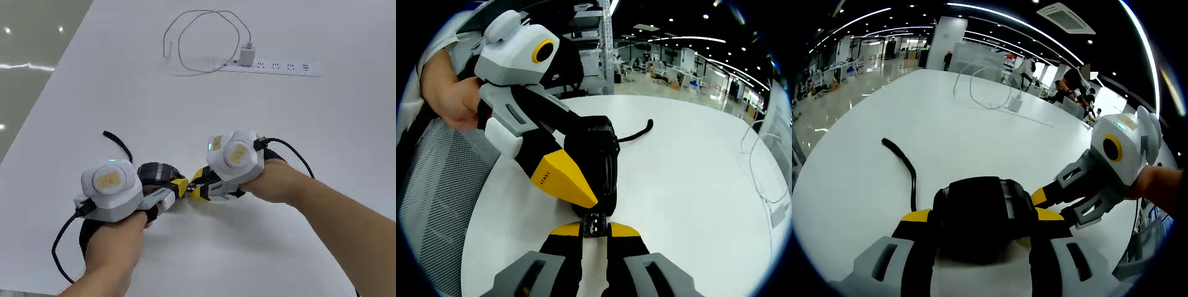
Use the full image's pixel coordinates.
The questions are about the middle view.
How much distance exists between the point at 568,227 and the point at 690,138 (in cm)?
28.0

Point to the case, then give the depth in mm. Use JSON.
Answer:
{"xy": [596, 158], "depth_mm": 108}

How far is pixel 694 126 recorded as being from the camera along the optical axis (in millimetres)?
265

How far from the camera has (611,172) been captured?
0.110 m

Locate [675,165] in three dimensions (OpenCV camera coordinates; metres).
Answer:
(0.127, 0.014, 0.180)

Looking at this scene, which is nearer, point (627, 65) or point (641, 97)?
point (641, 97)

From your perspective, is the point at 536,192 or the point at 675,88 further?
the point at 675,88

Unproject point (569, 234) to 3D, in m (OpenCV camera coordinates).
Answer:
(-0.019, 0.054, 0.079)

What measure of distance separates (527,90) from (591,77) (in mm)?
1073

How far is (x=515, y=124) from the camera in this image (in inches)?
2.91

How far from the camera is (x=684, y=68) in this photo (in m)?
3.287

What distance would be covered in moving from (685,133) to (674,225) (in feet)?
0.687

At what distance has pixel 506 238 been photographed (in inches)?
4.39

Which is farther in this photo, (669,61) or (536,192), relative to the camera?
(669,61)

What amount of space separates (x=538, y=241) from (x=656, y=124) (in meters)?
0.301

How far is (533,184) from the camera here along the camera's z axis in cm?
17.6

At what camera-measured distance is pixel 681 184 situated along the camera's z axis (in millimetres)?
155

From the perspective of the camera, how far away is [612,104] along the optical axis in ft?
1.179
